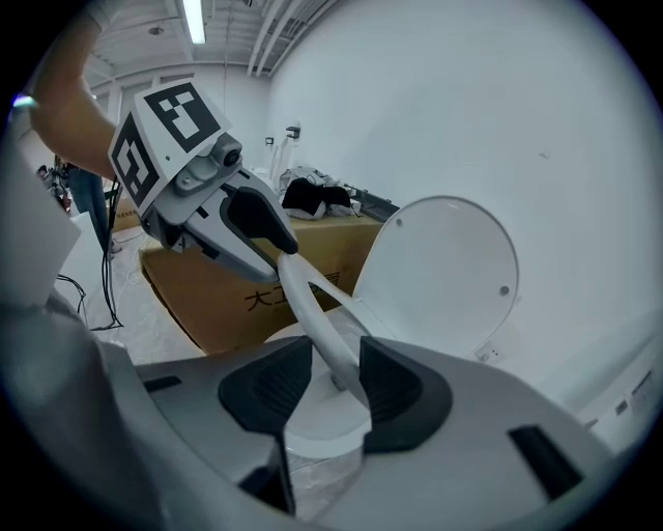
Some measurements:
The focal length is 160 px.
The z-distance from the camera to the spot at pixel 313,151 is 1.09 m.
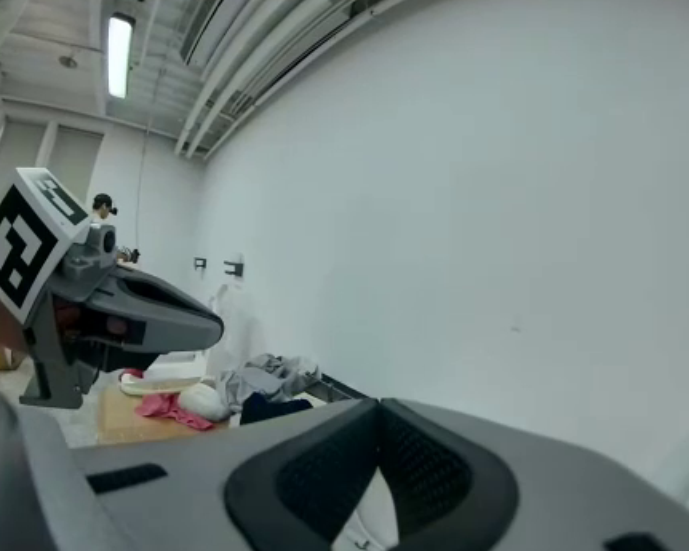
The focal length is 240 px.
The z-distance from the camera to the spot at pixel 371,87 is 0.97 m.
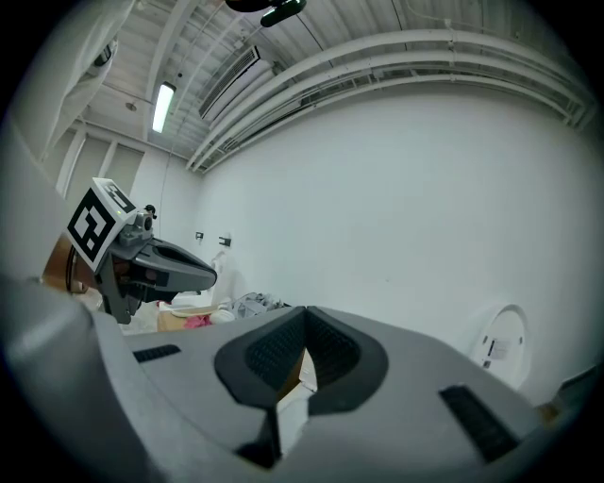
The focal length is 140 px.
The z-distance from the camera to the spot at pixel 227,140 is 1.82 m.
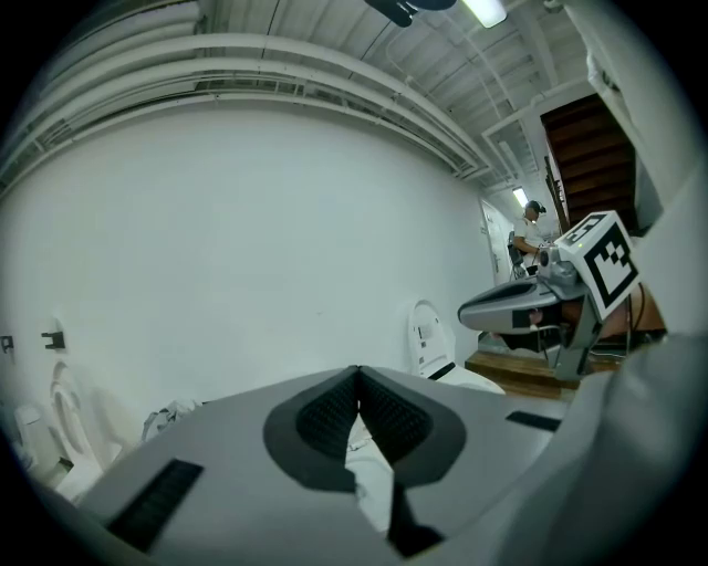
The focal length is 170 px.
The z-distance from the camera to the spot at pixel 285,154 is 0.85 m.
